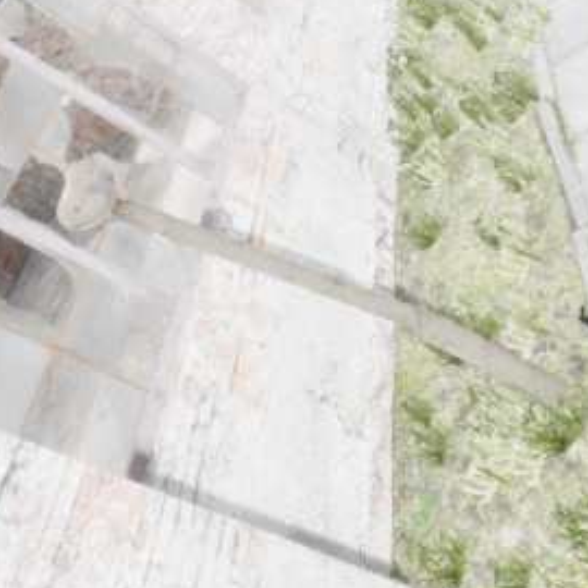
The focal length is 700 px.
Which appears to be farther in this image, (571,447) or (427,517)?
(427,517)

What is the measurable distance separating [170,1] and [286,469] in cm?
396

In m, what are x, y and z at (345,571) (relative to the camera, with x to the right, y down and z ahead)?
(0.33, 1.62, 4.72)

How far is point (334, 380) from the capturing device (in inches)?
220

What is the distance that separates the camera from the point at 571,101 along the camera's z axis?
221 inches

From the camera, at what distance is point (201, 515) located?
166 inches

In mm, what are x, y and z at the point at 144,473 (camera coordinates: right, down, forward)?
(-854, 981, 4455)

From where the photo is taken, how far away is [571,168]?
17.1 ft

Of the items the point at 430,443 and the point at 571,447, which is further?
the point at 430,443

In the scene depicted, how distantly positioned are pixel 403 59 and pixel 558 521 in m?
5.62

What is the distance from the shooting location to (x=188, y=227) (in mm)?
3099

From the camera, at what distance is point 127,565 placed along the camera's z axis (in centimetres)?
387

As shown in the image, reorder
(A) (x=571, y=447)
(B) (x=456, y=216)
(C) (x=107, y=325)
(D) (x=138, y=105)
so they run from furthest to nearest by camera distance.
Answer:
(D) (x=138, y=105) > (C) (x=107, y=325) > (B) (x=456, y=216) > (A) (x=571, y=447)

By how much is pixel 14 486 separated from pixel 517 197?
163 inches

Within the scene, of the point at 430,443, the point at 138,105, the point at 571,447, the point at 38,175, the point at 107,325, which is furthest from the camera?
the point at 38,175

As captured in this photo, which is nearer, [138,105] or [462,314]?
[462,314]

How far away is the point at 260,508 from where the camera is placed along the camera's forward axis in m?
4.73

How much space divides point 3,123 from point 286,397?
10877 mm

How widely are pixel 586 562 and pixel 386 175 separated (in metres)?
4.42

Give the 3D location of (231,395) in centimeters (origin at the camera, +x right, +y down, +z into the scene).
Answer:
(-40, 61, 491)

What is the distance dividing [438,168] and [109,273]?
3.35 meters

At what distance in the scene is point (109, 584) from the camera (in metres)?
3.78

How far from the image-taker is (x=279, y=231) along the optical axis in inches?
230
